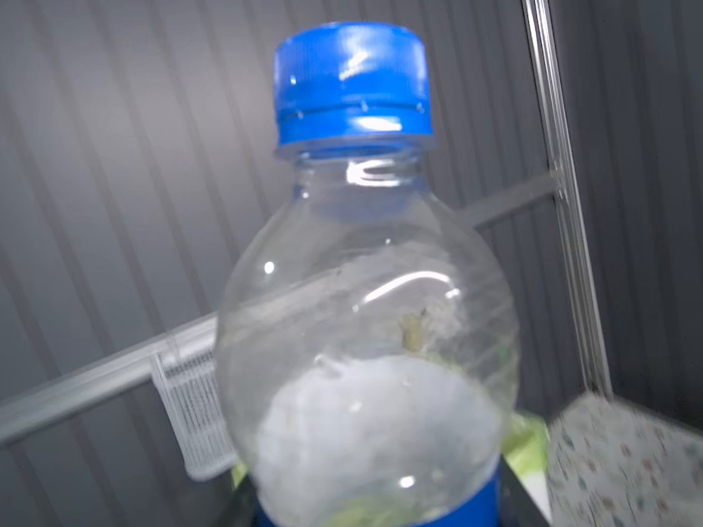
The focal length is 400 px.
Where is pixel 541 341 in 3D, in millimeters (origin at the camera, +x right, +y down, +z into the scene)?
(402, 152, 833)

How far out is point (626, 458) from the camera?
694 millimetres

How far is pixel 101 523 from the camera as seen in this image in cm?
52.4

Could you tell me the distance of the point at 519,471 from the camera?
1.224 ft

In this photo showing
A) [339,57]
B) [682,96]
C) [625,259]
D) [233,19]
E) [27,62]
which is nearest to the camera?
[339,57]

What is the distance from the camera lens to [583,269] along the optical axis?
32.40 inches

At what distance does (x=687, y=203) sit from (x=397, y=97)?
0.764 m

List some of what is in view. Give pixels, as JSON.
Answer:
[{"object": "clear plastic bottle", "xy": [362, 344]}]

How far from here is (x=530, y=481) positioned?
38.2 cm

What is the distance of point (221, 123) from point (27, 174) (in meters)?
0.209

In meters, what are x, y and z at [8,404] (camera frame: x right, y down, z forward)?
(-0.367, 0.140, 0.468)

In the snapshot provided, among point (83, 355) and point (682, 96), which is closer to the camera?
point (83, 355)

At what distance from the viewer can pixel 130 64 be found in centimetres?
47.4

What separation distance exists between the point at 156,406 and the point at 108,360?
0.081 metres

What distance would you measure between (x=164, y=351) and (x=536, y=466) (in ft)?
1.395

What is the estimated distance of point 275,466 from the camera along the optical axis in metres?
0.068

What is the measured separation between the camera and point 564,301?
2.801ft

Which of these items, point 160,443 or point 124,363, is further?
point 160,443
